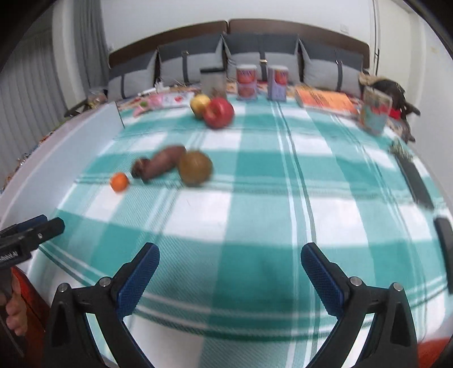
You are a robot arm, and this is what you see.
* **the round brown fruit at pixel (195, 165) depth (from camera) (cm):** 21.5
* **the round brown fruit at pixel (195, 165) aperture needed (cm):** 4.7
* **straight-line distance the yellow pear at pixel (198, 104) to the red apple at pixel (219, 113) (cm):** 7.3
